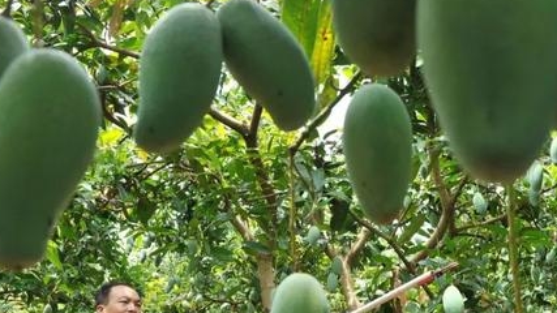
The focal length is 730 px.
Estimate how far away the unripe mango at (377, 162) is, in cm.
62.8
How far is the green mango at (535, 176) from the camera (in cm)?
276.4
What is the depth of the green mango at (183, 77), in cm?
53.9
